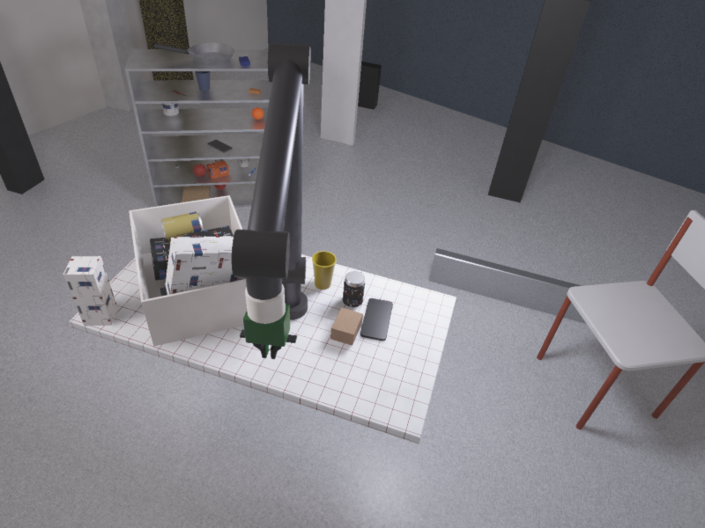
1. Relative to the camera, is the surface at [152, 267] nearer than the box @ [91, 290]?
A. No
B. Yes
A
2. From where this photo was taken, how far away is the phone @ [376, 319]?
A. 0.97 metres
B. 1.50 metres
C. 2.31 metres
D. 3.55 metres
B
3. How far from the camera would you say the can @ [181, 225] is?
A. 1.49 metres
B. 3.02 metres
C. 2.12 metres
A
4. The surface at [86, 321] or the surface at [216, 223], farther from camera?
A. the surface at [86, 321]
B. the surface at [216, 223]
B
